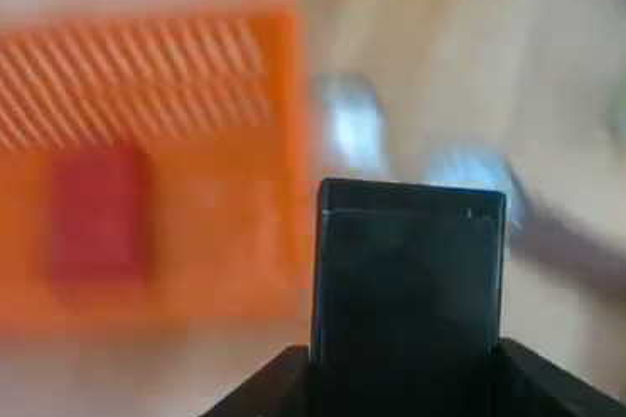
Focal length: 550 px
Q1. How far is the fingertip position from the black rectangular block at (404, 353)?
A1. 1.5 centimetres

